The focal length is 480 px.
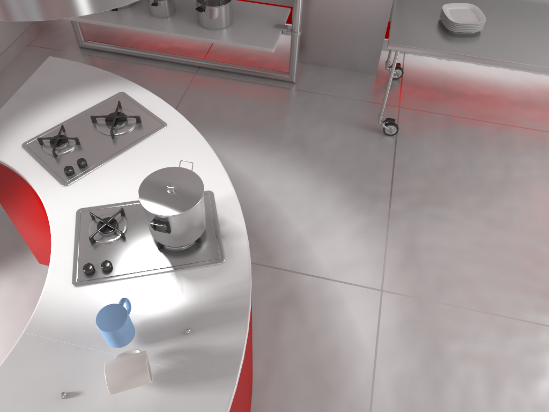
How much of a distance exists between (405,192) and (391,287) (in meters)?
0.67

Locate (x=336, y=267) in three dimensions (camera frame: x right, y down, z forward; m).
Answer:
(0.33, 0.32, 2.50)

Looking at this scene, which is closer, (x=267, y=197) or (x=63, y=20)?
(x=267, y=197)

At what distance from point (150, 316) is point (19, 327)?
49.4 inches

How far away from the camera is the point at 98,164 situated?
1.70 m

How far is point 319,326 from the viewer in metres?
2.29

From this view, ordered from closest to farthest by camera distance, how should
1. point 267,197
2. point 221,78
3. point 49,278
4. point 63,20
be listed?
point 49,278 < point 267,197 < point 221,78 < point 63,20

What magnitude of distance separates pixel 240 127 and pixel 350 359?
5.47ft

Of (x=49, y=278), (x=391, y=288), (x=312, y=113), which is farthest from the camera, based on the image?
(x=312, y=113)

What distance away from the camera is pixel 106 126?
5.96 feet

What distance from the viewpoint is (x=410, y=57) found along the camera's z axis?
3.75 metres

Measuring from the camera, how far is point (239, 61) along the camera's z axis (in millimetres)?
3638

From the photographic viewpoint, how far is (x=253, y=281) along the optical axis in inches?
95.8

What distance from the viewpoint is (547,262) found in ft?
8.41

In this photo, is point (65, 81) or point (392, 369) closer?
point (65, 81)

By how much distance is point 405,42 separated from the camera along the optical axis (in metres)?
2.64

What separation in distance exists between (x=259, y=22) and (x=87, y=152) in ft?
6.25

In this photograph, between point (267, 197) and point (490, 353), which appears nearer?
point (490, 353)

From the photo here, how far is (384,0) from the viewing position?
315 cm

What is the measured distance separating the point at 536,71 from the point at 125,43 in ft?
9.50

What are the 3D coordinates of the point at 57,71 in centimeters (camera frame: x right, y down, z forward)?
(-93, -58, 205)

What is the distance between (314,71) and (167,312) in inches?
105

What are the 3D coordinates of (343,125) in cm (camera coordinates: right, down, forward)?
(46, -54, 321)
